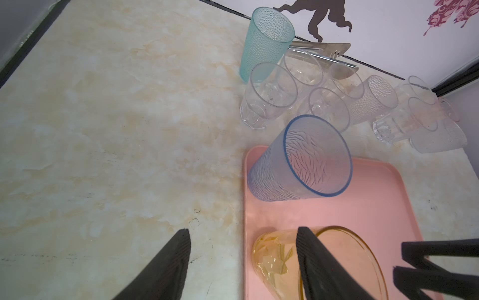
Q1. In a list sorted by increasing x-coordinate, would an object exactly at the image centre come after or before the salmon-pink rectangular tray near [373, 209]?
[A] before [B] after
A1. A

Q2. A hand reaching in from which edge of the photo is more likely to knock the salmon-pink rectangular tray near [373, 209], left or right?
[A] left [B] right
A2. B

